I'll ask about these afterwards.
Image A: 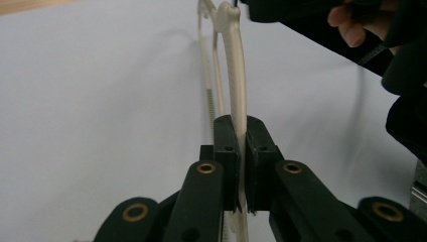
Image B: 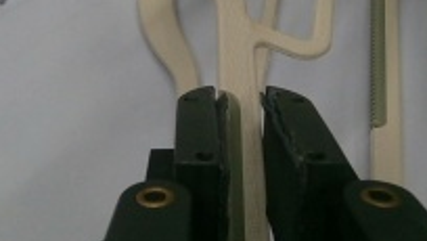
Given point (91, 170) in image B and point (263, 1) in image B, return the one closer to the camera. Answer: Point (91, 170) in image B
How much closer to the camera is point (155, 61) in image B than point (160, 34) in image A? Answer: 106 mm
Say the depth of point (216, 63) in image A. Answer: 286 mm
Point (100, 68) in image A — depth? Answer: 253 mm
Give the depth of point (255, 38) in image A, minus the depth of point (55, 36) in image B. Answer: 142 mm
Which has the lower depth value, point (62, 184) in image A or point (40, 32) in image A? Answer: Point (62, 184) in image A
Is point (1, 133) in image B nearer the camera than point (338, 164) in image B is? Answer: No
